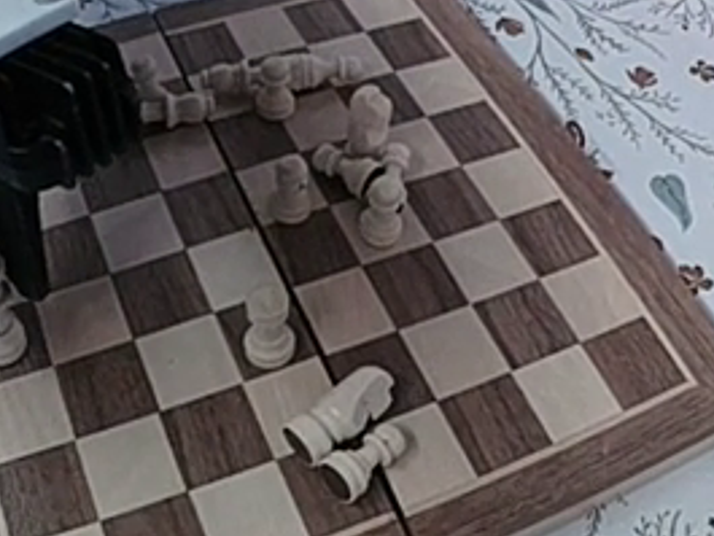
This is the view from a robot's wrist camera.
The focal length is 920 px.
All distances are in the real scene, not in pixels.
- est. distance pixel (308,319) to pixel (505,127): 13 cm.
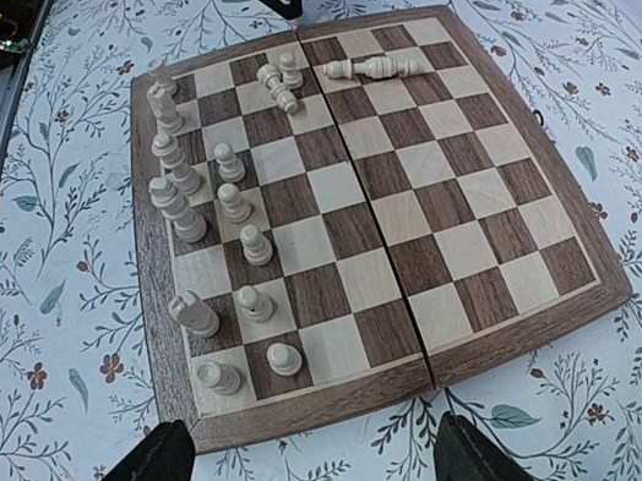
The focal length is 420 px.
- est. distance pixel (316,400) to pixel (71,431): 16 cm.
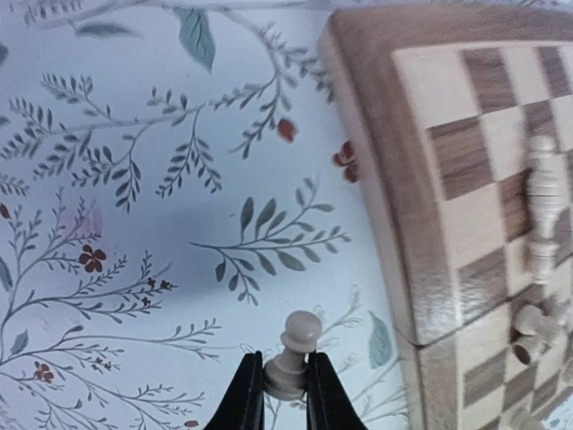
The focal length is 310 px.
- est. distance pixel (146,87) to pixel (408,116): 11 cm.
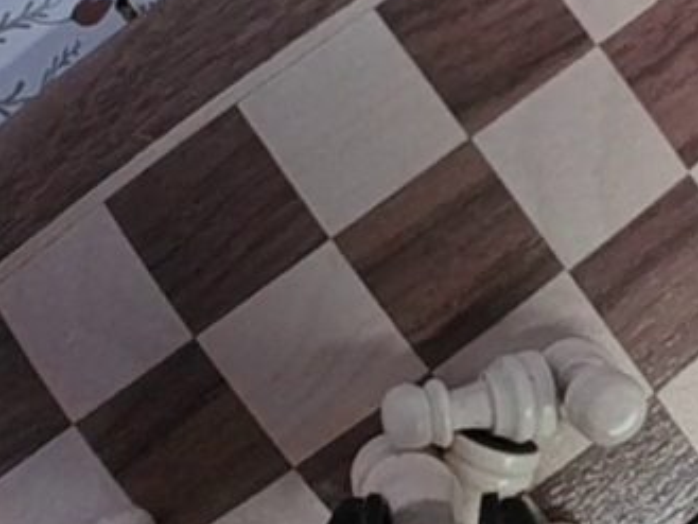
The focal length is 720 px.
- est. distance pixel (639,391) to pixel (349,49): 8 cm.
